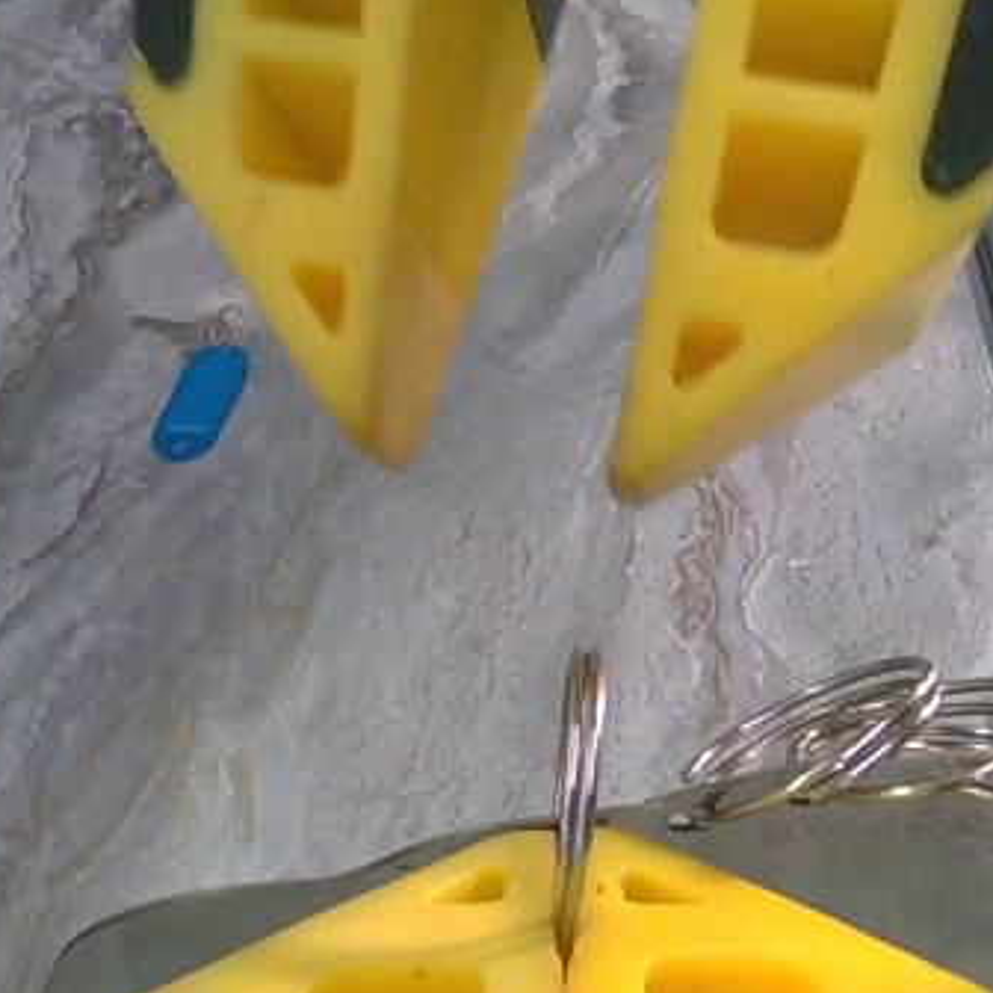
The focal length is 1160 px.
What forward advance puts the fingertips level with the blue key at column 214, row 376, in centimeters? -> Along the gripper's pointing direction, the blue key at column 214, row 376 lies ahead of the fingertips by 28.2 cm.
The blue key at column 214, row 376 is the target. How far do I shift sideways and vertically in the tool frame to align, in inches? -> The sideways and vertical offset from the gripper's axis to the blue key at column 214, row 376 is 4.4 in to the left and 2.5 in down.
